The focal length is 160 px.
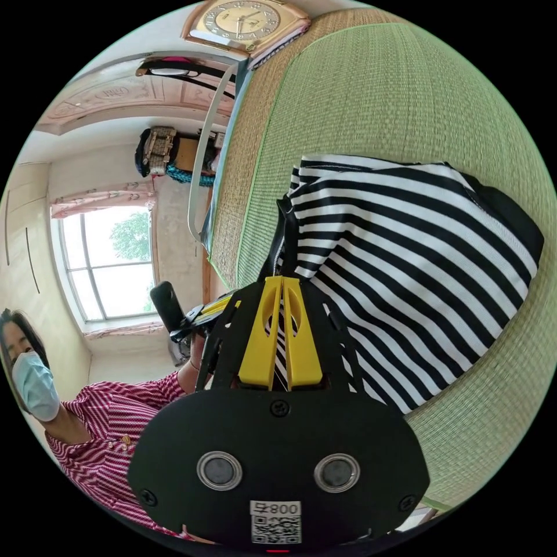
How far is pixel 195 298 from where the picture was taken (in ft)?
9.292

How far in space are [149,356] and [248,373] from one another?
3.930 m

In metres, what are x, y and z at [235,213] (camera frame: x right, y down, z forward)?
(-0.102, -0.168, 0.361)

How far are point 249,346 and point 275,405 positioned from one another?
0.031m

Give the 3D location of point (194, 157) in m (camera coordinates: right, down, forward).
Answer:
(-0.837, -1.257, 1.197)

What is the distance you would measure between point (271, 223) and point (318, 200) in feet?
0.382

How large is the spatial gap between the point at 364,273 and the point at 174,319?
0.284 m

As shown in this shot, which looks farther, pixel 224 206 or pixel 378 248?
pixel 224 206

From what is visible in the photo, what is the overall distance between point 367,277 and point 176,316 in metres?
0.285

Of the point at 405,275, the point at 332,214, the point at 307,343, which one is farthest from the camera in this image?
the point at 332,214

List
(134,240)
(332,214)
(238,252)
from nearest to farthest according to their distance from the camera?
(332,214) < (238,252) < (134,240)

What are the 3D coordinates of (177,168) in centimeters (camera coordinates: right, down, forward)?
(-99.6, -113.9, 118.0)

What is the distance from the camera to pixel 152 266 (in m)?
2.065

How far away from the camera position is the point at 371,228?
120 mm

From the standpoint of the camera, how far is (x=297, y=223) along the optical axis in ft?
0.577

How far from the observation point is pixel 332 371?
0.061 metres

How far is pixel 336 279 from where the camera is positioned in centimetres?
15.4

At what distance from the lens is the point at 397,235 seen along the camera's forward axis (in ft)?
0.339

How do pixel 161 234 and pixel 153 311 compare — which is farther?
pixel 153 311

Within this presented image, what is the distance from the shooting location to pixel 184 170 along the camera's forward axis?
125.4 cm

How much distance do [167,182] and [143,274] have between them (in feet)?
4.916

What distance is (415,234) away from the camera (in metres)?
0.091

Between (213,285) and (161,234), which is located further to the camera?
(213,285)
